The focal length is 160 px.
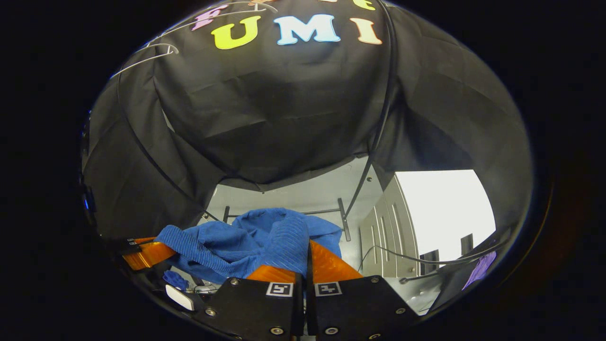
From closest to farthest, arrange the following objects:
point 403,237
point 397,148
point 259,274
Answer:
point 259,274 < point 403,237 < point 397,148

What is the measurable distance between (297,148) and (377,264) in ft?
3.185

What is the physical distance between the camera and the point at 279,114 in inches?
34.68

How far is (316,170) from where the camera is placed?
51.06 inches

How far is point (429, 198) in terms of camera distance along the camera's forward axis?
35.5 centimetres

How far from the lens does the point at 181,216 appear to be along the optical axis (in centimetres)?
81.6

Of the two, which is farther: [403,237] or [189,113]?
[189,113]

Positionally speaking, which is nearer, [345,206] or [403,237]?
[403,237]

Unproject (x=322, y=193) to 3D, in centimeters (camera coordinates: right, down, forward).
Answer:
(13.6, 17.1, 113.1)

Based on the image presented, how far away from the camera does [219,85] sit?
2.174 feet

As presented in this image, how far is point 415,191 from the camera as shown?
1.269 ft

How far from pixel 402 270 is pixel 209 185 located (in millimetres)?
1420

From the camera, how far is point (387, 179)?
1144mm

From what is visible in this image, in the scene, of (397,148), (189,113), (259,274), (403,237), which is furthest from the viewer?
(397,148)

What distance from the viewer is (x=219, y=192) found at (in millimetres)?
1176

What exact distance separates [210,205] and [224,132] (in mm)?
688

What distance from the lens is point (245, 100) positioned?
0.772m

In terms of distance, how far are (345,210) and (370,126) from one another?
0.766 meters

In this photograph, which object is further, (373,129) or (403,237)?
(373,129)

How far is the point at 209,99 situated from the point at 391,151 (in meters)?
1.488

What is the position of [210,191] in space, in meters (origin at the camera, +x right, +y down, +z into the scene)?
(-0.825, 0.174, 1.137)

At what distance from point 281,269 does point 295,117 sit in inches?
37.97

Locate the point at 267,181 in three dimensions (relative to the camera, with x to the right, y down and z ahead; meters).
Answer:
(-0.302, 0.071, 1.217)
